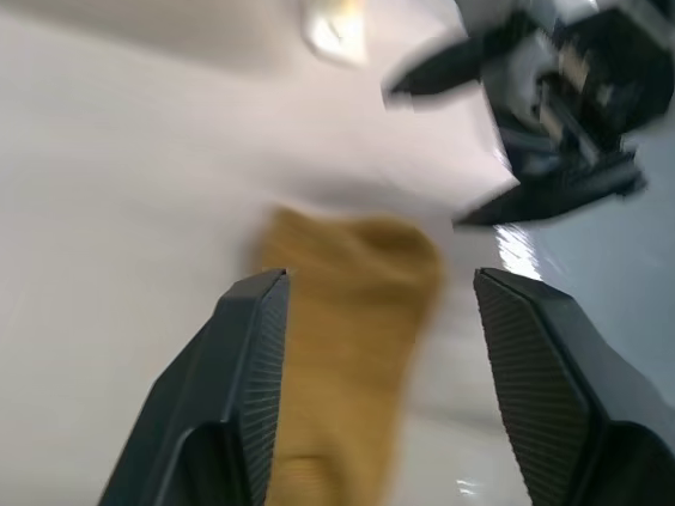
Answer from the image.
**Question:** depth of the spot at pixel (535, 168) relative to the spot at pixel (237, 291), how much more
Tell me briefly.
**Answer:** Around 14.7cm deeper.

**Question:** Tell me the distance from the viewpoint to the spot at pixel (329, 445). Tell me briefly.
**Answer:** It's about 16.7cm away.

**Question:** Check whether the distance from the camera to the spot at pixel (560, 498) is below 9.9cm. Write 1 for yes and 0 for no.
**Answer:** 1

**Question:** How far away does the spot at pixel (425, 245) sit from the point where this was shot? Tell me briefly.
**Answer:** Roughly 24.3cm.

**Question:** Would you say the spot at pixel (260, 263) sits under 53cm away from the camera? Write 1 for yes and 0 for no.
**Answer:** 1

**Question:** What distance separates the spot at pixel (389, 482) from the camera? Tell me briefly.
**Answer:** About 17.0cm from the camera.

